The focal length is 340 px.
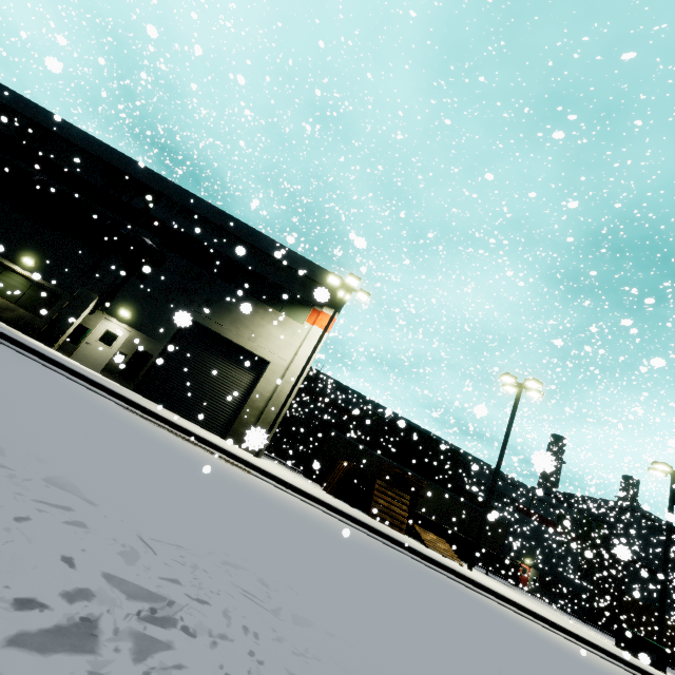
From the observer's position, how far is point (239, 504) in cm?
522

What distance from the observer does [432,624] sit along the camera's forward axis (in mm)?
4230

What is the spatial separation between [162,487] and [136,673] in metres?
2.98

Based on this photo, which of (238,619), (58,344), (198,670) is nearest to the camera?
(198,670)

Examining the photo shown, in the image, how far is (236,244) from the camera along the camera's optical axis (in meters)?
19.7

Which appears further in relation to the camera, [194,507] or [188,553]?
[194,507]

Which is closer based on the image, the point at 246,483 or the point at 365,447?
the point at 246,483

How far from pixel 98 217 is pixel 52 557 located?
19926mm

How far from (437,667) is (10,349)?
12255 millimetres

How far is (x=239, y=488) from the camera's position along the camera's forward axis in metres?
6.65

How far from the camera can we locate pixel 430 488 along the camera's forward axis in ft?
81.3

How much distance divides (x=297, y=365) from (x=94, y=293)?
10812mm

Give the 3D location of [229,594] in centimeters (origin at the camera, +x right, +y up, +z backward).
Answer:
(-73, -174, -229)

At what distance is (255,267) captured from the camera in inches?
768

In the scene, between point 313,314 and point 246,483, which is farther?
point 313,314

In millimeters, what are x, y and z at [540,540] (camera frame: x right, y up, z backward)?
(24890, -24890, -41375)

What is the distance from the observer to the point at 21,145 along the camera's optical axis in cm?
1848

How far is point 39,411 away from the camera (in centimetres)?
443

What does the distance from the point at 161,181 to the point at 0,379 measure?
58.8ft

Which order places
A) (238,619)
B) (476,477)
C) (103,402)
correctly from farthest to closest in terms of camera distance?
1. (476,477)
2. (103,402)
3. (238,619)

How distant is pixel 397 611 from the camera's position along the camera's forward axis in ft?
13.0

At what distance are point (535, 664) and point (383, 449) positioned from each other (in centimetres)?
2502

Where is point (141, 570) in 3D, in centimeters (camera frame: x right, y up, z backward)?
(-116, -138, -200)
